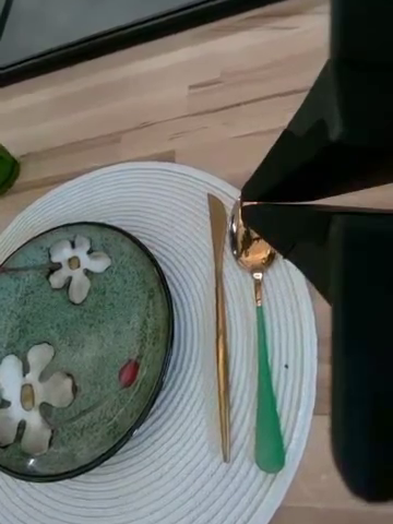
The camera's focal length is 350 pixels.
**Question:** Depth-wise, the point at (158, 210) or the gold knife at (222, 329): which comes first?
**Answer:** The gold knife at (222, 329)

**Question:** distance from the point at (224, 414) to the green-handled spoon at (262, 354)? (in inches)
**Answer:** 2.0 inches

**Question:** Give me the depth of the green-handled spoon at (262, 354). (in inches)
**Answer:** 10.9 inches

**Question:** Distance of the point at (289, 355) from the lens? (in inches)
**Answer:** 10.7 inches

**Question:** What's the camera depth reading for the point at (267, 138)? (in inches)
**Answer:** 13.4 inches

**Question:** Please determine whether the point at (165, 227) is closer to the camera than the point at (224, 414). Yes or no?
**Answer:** No

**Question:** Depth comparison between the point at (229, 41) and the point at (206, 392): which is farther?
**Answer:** The point at (229, 41)

